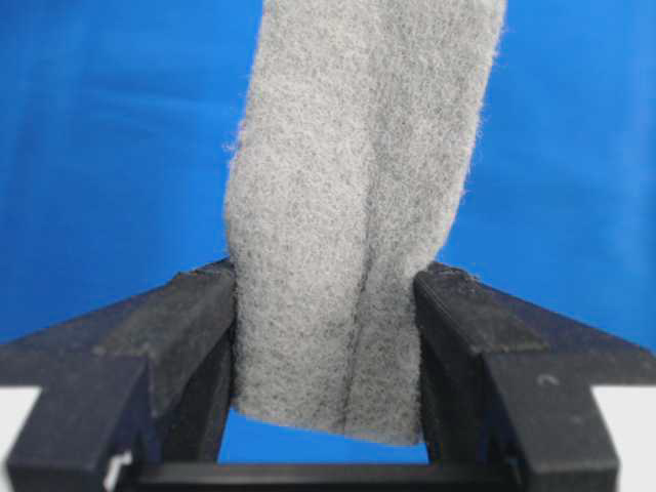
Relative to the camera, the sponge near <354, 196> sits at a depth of 0.14 meters.
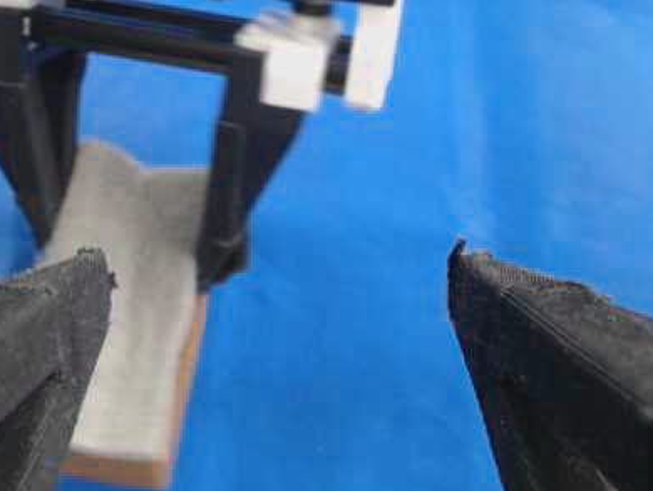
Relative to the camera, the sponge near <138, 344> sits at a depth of 0.29 meters.
